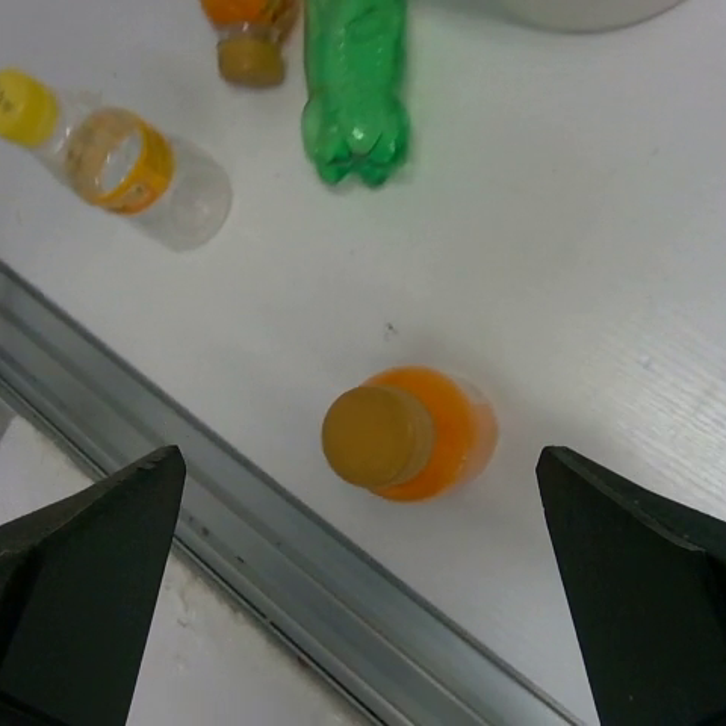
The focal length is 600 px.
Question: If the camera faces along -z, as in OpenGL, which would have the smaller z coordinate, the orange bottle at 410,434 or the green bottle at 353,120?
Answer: the green bottle

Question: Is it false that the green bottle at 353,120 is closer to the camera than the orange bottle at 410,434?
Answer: yes

